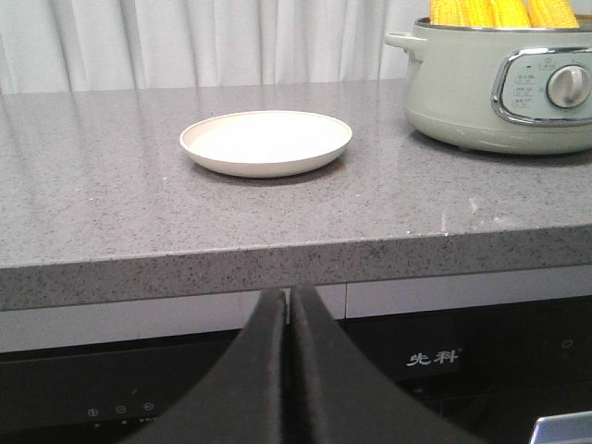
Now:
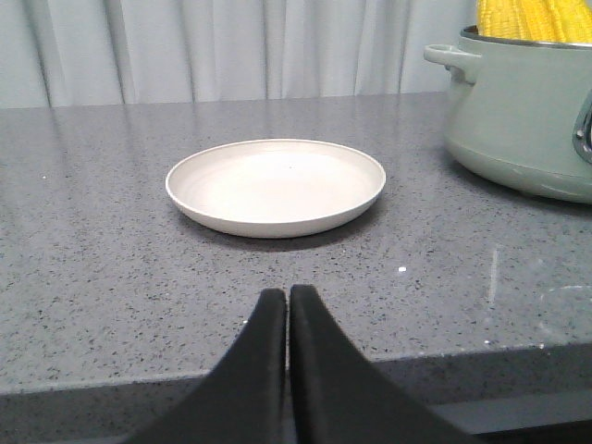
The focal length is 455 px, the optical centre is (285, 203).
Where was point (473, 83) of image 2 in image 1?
[421, 61]
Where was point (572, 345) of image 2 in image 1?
[467, 234]
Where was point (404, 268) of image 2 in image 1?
[359, 195]
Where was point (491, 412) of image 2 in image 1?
[415, 286]
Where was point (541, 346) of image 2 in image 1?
[446, 234]
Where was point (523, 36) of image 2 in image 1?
[462, 24]
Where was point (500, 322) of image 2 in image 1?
[421, 222]
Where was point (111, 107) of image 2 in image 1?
[126, 91]
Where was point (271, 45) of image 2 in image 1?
[265, 37]
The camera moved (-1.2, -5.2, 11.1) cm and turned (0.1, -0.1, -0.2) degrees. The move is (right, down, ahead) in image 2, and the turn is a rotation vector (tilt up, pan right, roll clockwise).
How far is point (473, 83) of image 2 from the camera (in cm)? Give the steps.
Same point in image 1: (421, 61)
Lens distortion: small
Corrected for the turn = (421, 61) rotated by (-0.1, 0.1, 0.2) degrees = (422, 62)
Shift in x = 422 − 473 = -51 px
Pixels from centre = 422 − 285 = 137 px
Depth = (focal length × move right − pixels from centre × move ahead) / shift = (455 × (-1.2) − 137 × 11.1) / (-51) = (-546 − 1520.7) / (-51) = -2066.7 / (-51) = 40.5 cm
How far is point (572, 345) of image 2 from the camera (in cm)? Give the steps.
Same point in image 1: (467, 234)
Lens distortion: small
Corrected for the turn = (467, 234) rotated by (-0.1, 0.1, 0.2) degrees = (468, 235)
Shift in y = 235 − 345 = -110 px
Pixels from centre = 235 − 203 = 32 px
Depth = (focal length × move down − pixels from centre × move ahead) / shift = (455 × (-5.2) − 32 × 11.1) / (-110) = (-2366 − 355.2) / (-110) = -2721.2 / (-110) = 24.7 cm
